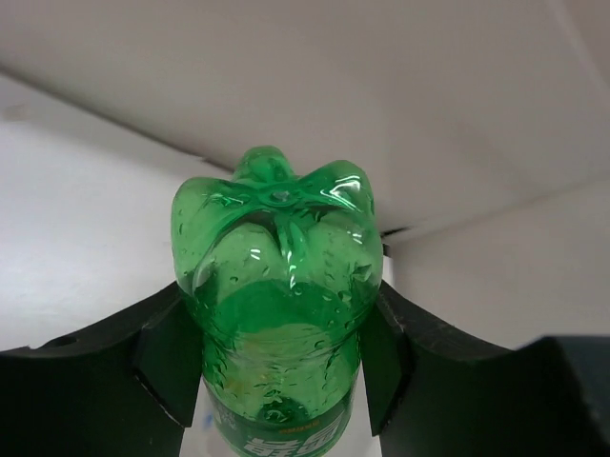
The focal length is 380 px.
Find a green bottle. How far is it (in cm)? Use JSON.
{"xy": [281, 287], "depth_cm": 9.2}
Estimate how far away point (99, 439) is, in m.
0.07
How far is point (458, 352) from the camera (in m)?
0.07
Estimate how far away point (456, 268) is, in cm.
89.2
